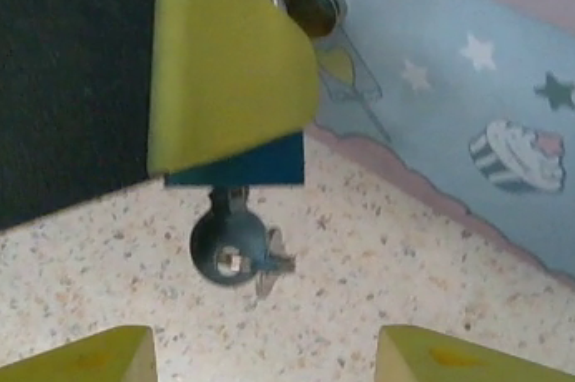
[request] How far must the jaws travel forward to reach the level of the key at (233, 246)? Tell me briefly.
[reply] For the fingertips to be even with the key at (233, 246), the arm must advance 2.3cm.
